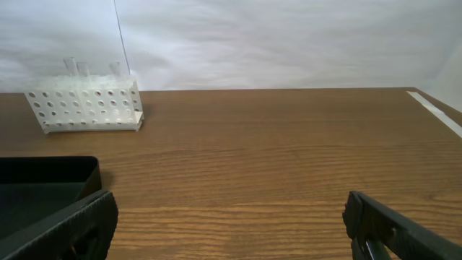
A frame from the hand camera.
Looking at the gripper, is the translucent white plastic rack at (x=81, y=101) off to its left or its right?
=> Hmm, left.
How far is it, along the gripper's heading, from the fingertips to the translucent white plastic rack at (x=81, y=101)? Roughly is fine.
=> Roughly 29 cm ahead of the tips.
